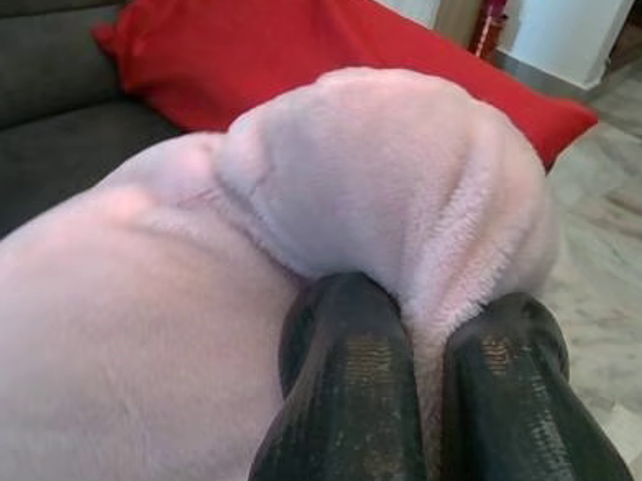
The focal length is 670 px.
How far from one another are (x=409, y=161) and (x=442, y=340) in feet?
0.080

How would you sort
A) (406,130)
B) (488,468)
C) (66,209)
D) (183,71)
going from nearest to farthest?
(488,468), (406,130), (66,209), (183,71)

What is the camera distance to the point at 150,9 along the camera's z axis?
0.930 meters

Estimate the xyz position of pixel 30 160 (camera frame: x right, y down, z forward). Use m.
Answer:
(-0.348, -0.097, 0.823)

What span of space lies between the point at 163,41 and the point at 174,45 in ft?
0.064

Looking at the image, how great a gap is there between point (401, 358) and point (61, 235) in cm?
6.7

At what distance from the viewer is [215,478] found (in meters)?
0.095

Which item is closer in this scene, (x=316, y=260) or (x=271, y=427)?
(x=271, y=427)

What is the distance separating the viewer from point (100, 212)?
4.51 inches

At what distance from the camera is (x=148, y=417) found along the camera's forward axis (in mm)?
96

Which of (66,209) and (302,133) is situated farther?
(66,209)

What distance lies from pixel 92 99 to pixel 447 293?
3.016 feet

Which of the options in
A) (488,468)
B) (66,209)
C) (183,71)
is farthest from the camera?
(183,71)

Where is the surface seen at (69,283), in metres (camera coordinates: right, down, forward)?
(-0.038, 0.007, 0.104)

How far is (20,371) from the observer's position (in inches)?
3.79

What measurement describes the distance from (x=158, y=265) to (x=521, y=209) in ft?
0.185

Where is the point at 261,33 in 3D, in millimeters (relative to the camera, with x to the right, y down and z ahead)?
(-76, -272, 885)

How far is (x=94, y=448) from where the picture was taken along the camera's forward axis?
0.093 meters

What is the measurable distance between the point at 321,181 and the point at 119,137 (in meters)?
0.815

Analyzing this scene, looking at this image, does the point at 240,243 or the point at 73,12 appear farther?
the point at 73,12

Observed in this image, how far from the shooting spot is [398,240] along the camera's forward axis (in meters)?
0.087

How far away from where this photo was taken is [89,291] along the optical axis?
10.3 cm

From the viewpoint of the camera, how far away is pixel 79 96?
90.8 cm
